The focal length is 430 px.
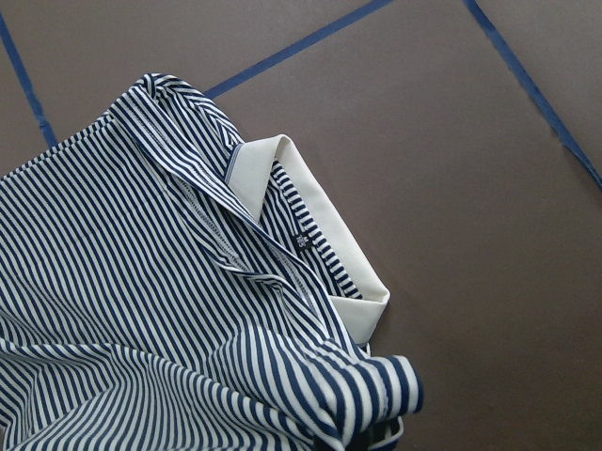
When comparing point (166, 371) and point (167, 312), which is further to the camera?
point (167, 312)

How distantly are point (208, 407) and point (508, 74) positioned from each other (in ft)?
1.16

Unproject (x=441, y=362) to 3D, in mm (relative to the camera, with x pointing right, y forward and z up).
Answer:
(108, 335, -107)

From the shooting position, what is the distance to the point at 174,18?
0.41 m

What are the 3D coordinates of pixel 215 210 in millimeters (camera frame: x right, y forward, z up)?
(-69, 349, 11)

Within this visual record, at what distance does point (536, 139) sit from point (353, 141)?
0.494 ft

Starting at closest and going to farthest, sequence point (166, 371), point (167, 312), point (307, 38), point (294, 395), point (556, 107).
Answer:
1. point (294, 395)
2. point (166, 371)
3. point (167, 312)
4. point (556, 107)
5. point (307, 38)

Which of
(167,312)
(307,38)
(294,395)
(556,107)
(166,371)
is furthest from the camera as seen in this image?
(307,38)

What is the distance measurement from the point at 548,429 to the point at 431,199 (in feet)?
0.63

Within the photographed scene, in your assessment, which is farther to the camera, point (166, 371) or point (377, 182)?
point (377, 182)

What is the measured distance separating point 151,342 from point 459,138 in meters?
0.30

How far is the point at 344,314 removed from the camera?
13.15 inches

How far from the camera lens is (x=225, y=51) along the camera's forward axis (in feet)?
1.32

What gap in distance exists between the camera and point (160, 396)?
0.998ft

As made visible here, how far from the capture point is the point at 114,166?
374 mm

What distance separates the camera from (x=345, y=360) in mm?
283

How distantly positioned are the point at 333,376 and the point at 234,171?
0.19 m

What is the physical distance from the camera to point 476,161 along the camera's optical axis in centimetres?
36.1

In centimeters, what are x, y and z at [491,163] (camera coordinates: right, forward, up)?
(15.6, 35.9, 5.0)

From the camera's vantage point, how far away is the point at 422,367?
336mm

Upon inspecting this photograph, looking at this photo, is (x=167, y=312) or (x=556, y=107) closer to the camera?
(x=167, y=312)

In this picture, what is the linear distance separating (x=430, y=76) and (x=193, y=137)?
21.2cm

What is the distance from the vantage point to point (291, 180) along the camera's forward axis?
1.182 ft
